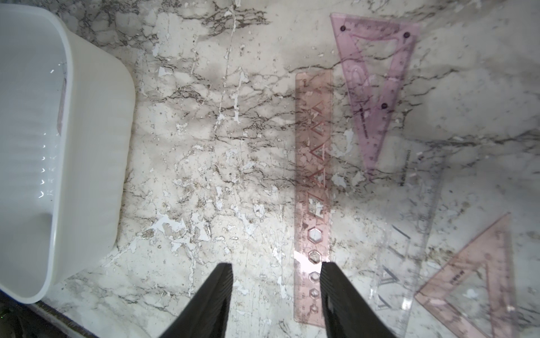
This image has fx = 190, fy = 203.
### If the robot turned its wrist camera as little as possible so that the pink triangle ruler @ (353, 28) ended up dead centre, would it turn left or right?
Right

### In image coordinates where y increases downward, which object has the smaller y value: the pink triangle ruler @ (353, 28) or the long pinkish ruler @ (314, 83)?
The pink triangle ruler

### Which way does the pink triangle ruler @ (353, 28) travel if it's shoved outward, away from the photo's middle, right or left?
Right

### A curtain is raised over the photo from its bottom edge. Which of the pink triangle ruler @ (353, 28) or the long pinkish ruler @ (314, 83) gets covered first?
The long pinkish ruler

